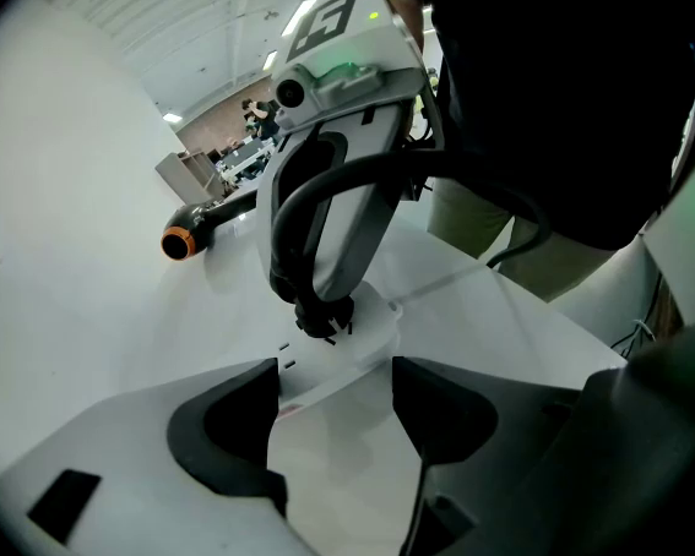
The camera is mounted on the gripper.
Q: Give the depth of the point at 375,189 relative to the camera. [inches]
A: 3.4 inches
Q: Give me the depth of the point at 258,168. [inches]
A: 117.1 inches
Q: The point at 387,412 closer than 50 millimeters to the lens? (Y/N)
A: N
